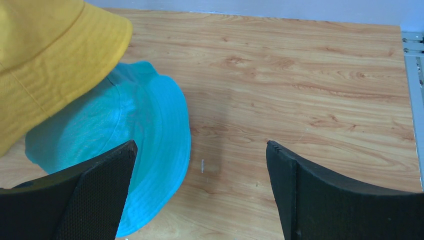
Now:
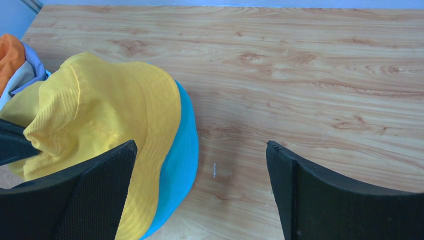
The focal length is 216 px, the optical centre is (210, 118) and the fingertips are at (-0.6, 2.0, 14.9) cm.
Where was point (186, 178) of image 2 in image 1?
[177, 174]
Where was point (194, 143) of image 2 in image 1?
[186, 141]
